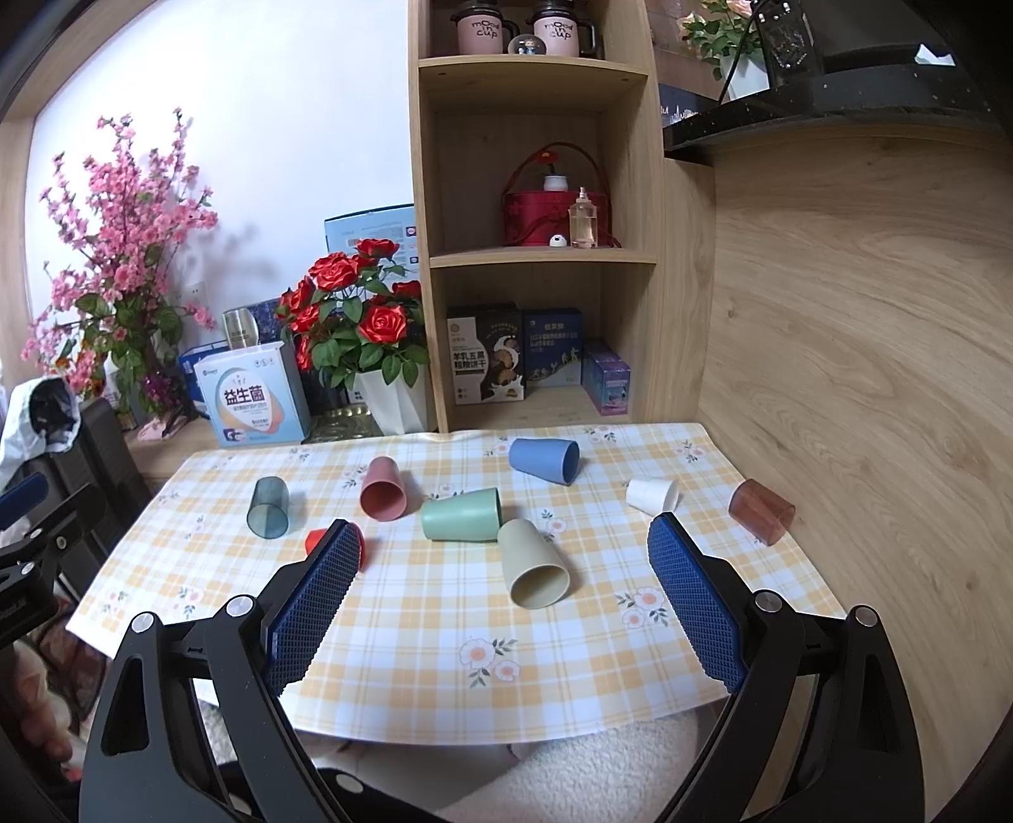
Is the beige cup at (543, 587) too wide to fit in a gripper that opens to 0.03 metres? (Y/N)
Y

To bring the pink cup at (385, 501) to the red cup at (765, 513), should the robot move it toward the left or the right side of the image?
right

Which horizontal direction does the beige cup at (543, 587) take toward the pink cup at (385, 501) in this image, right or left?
left

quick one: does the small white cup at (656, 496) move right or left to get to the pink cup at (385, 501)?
left

